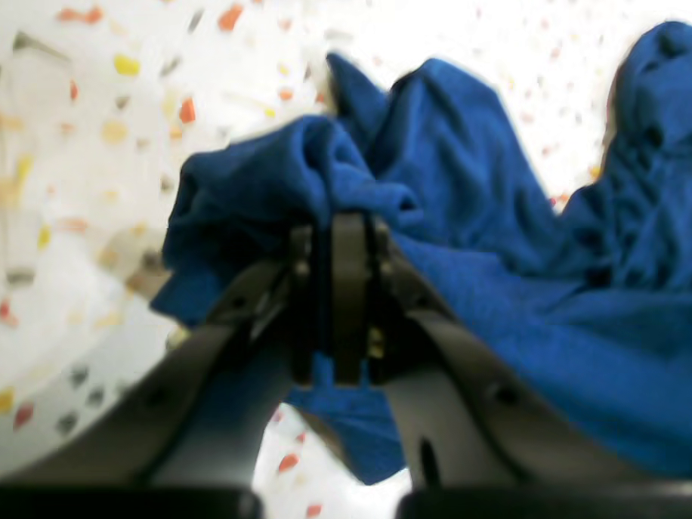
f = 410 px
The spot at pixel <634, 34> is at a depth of 35.9 centimetres.
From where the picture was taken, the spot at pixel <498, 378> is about 6.8 centimetres away.
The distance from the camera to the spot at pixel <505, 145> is 25.0 centimetres.
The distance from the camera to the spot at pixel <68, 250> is 17.8 centimetres.
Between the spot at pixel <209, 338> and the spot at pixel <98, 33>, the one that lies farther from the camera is the spot at pixel <98, 33>.
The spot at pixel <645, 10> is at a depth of 36.9 centimetres.
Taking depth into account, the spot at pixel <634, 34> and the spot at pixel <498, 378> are 42.5 centimetres apart.
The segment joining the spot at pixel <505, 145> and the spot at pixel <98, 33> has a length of 22.7 centimetres.
